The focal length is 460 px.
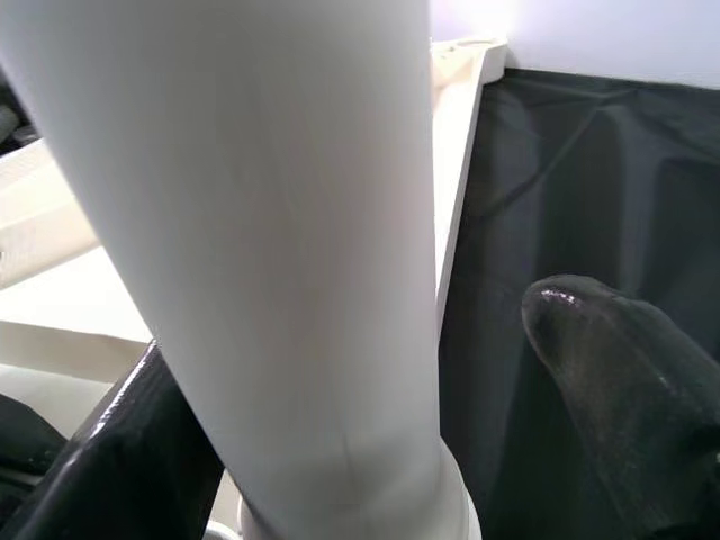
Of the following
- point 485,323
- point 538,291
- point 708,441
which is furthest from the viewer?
point 485,323

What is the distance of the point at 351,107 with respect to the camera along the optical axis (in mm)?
38

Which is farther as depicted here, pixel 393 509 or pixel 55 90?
pixel 393 509

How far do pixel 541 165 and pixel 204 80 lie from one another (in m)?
0.384

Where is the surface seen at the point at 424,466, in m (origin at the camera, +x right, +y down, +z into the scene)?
(0.010, 0.030, 0.067)

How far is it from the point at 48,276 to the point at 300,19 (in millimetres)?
313

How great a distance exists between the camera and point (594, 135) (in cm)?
39.4

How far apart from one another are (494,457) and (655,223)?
0.713 feet

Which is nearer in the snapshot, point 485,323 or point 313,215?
point 313,215

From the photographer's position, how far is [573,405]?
81 millimetres

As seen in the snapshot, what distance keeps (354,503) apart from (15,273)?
0.987 ft

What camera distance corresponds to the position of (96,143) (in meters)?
0.037

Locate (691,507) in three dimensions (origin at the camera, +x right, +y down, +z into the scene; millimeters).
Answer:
(43, 31, 58)

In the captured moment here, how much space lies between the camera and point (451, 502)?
8.0 centimetres

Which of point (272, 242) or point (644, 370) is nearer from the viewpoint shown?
point (272, 242)

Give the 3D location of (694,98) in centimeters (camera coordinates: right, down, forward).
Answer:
(29.5, -14.7, 39.5)

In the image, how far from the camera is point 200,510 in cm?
6.9

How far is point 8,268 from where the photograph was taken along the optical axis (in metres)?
0.280

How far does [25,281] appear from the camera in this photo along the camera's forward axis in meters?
0.279

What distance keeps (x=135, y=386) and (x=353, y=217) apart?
4.2cm

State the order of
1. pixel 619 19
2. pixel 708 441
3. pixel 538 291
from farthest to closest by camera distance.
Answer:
1. pixel 619 19
2. pixel 538 291
3. pixel 708 441

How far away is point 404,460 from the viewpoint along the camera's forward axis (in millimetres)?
62
